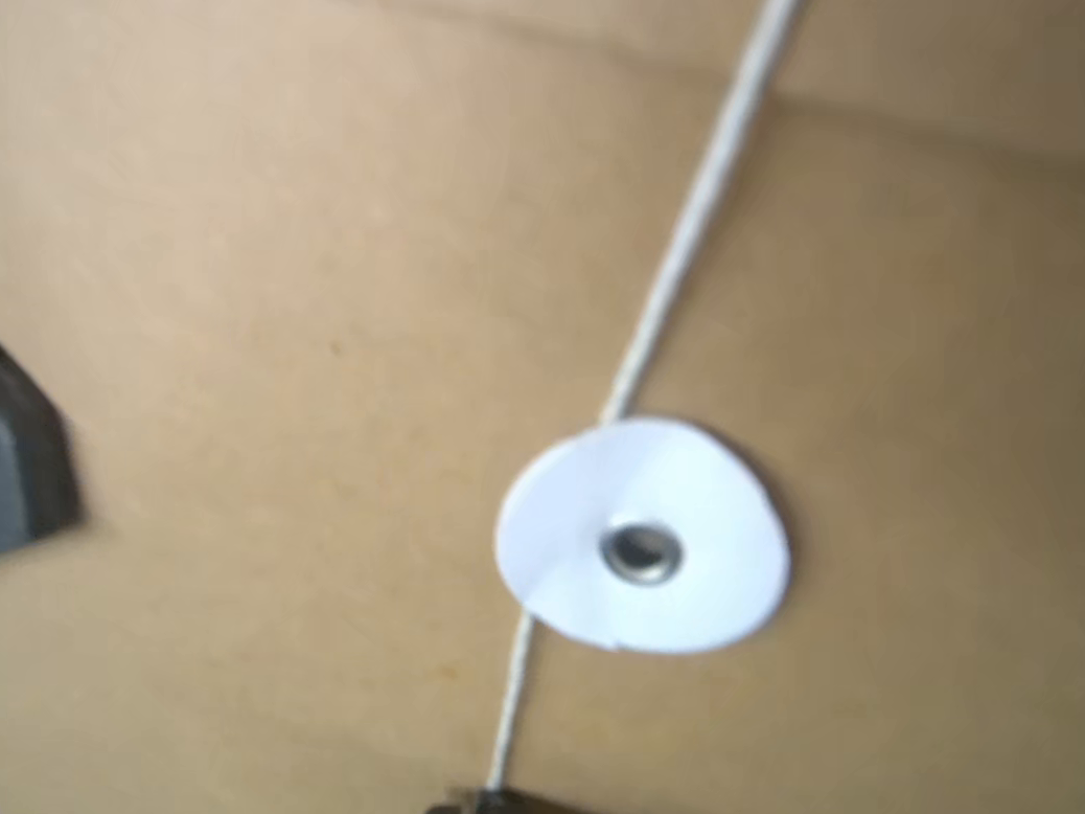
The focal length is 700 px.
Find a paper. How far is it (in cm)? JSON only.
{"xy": [639, 527], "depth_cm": 6.5}
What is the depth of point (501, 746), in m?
0.084
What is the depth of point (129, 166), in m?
0.071
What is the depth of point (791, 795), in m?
0.069
